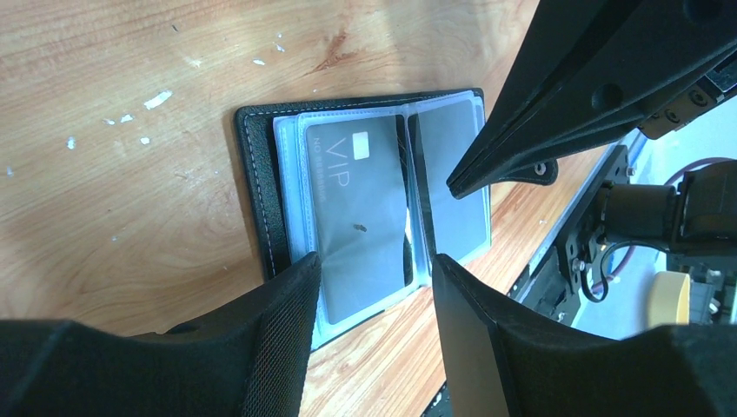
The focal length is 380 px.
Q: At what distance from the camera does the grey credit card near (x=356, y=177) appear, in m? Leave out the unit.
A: 0.160
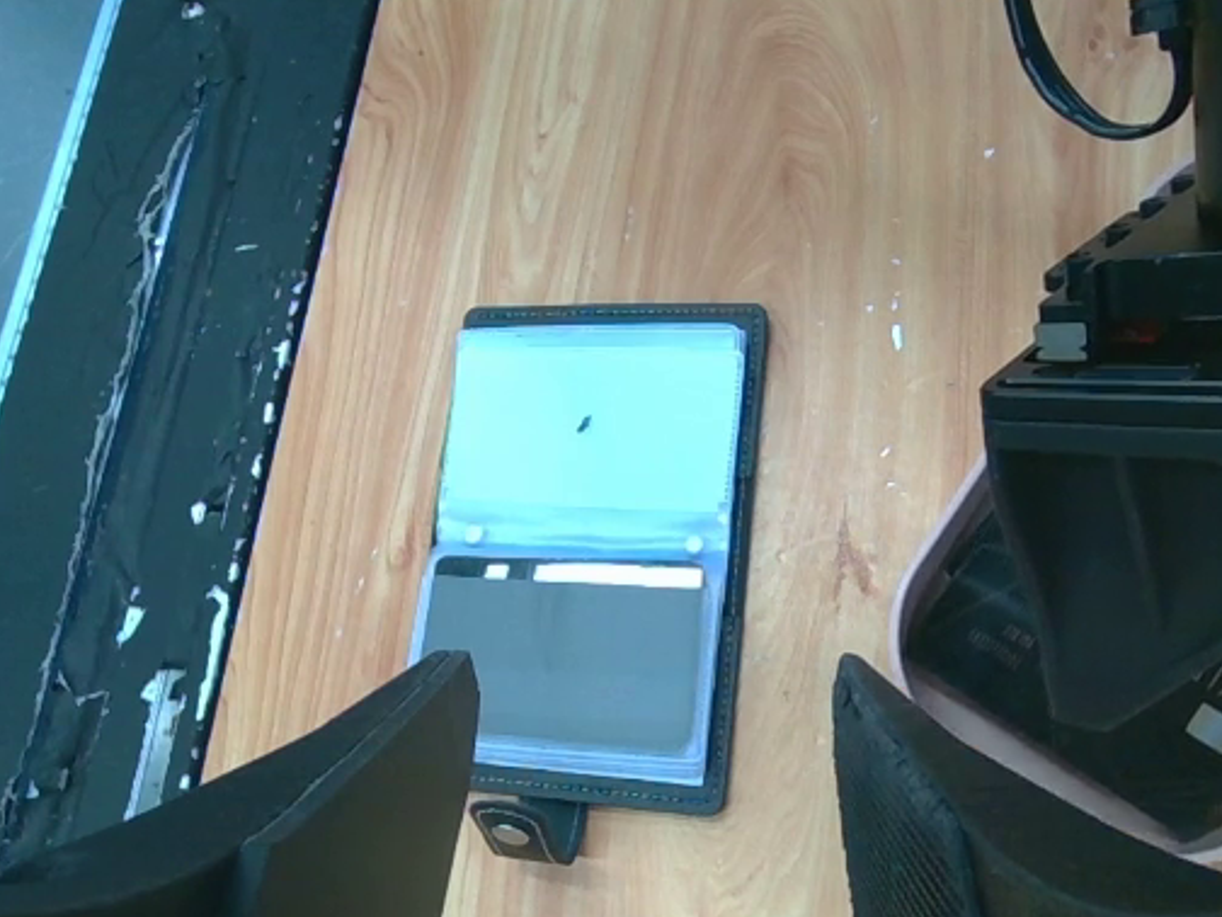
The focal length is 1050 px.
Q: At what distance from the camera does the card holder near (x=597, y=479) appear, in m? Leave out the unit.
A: 0.325
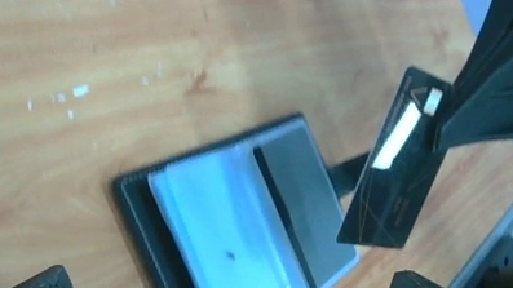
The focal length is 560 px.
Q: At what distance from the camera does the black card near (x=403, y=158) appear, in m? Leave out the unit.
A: 0.262
